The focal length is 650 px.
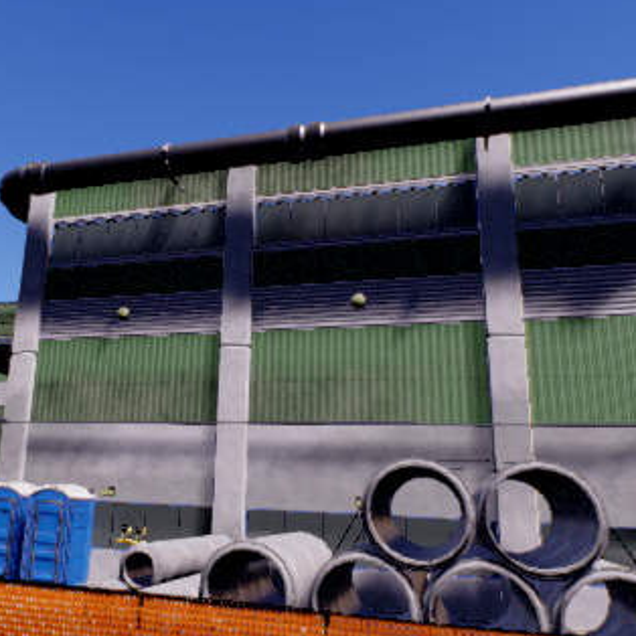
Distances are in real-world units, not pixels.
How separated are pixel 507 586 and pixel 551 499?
10.1 ft

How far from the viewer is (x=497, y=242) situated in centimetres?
2008

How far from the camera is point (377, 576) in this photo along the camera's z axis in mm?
18280

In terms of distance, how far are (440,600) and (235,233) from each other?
12.5m

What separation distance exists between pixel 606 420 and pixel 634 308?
10.4 feet

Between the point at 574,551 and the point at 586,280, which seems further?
the point at 586,280

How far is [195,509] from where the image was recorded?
64.8 ft

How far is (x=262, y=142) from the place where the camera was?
67.9 ft

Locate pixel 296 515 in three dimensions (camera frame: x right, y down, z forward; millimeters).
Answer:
(-744, 5866, 19207)

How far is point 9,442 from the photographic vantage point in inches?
831

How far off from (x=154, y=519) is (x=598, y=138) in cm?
1760

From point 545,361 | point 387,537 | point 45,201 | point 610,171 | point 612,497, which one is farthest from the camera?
point 45,201

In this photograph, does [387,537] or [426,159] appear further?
[426,159]

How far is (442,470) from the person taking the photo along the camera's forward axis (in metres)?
12.6

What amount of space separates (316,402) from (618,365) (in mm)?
8155

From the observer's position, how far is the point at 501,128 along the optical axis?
1974 centimetres

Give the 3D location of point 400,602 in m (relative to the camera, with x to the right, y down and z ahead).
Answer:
(2.09, 7.75, 18.01)

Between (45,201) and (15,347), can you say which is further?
(45,201)

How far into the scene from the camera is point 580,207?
2029cm

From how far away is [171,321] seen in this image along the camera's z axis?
70.5 ft

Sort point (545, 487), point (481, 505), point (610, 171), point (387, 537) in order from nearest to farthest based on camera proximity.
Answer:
point (481, 505)
point (387, 537)
point (545, 487)
point (610, 171)

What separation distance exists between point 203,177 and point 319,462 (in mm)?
10709

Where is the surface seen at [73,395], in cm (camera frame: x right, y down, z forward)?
(-852, 271, 2137)
